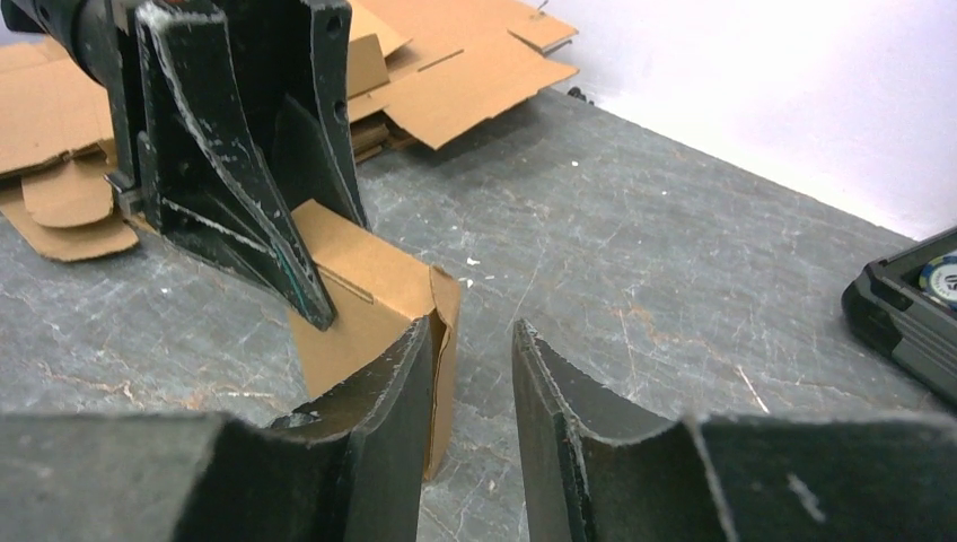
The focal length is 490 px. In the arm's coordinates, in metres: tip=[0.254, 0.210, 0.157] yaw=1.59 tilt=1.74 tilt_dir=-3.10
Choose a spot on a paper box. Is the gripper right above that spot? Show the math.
Paper box: at (387, 288)
Going straight down, the gripper lands at: (446, 525)
Error right in the picture ≈ -0.030 m
Error up in the picture ≈ 0.033 m
Picture right, in the arm's axes = (cos(yaw), sin(yaw)) = (cos(1.59), sin(1.59)) = (-0.019, 1.000)
Picture up, in the arm's axes = (-sin(yaw), cos(yaw)) = (-1.000, -0.019)
Move = error right × picture right + error up × picture up = -0.030 × (-0.019, 1.000) + 0.033 × (-1.000, -0.019) = (-0.032, -0.031) m
Goal = tip + move = (0.254, 0.210) + (-0.032, -0.031) = (0.222, 0.179) m
Length of the move = √((-0.032)² + (-0.031)²) = 0.045 m
Lined up (within 0.02 m)? 0.045 ≥ 0.02, so no
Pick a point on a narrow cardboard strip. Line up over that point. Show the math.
Narrow cardboard strip: at (104, 237)
Going straight down, the gripper lands at: (446, 525)
Error right in the picture ≈ -0.272 m
Error up in the picture ≈ 0.194 m
Picture right, in the arm's axes = (cos(yaw), sin(yaw)) = (cos(1.59), sin(1.59)) = (-0.019, 1.000)
Picture up, in the arm's axes = (-sin(yaw), cos(yaw)) = (-1.000, -0.019)
Move = error right × picture right + error up × picture up = -0.272 × (-0.019, 1.000) + 0.194 × (-1.000, -0.019) = (-0.189, -0.276) m
Goal = tip + move = (0.254, 0.210) + (-0.189, -0.276) = (0.065, -0.066) m
Length of the move = √((-0.189)² + (-0.276)²) = 0.335 m
Lined up already (within 0.02 m)? 0.335 ≥ 0.02, so no
